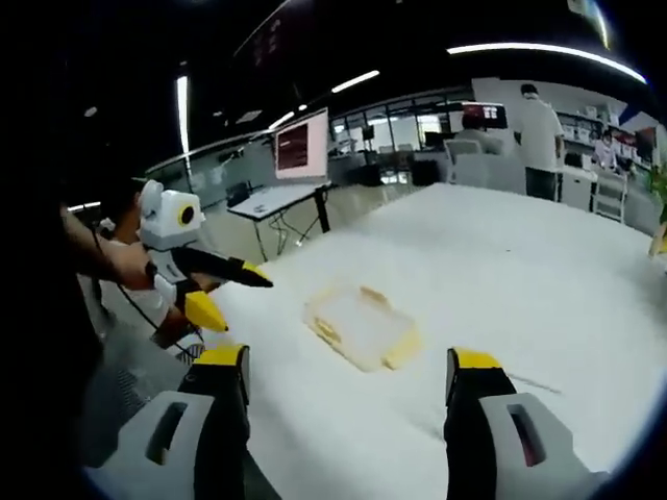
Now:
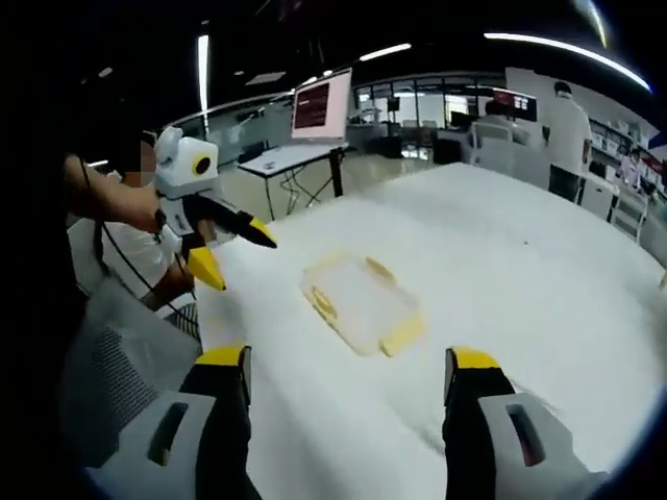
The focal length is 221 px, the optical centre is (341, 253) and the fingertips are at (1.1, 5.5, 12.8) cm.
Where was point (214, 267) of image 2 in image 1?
[213, 309]
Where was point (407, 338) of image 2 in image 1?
[408, 352]
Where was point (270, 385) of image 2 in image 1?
[279, 410]
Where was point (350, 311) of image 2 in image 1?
[352, 335]
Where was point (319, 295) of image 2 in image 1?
[323, 324]
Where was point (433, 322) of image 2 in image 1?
[429, 336]
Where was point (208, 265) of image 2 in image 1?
[207, 308]
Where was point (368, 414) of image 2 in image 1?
[379, 421]
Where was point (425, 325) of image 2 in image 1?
[423, 339]
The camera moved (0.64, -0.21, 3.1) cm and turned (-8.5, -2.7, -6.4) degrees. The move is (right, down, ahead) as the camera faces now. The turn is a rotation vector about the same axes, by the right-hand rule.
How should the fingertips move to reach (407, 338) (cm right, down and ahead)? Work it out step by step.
In image 1: (408, 352)
Lens distortion: too large to triangulate
Depth by eye ≈ 24.3 cm
Right of the camera ≈ 8.0 cm
Down from the camera ≈ 10.2 cm
Offset = (right, down, depth) - fingertips = (8.0, 10.2, 24.3) - (1.1, 5.5, 12.8) = (6.9, 4.7, 11.5) cm
If I closed now, would that point be between the fingertips? no
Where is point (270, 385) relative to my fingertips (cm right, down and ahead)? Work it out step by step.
In image 1: (279, 410)
Lens distortion: too large to triangulate
Depth by eye ≈ 20.9 cm
Right of the camera ≈ -8.0 cm
Down from the camera ≈ 15.0 cm
Offset = (right, down, depth) - fingertips = (-8.0, 15.0, 20.9) - (1.1, 5.5, 12.8) = (-9.1, 9.5, 8.1) cm
If I closed now, would that point be between the fingertips? no
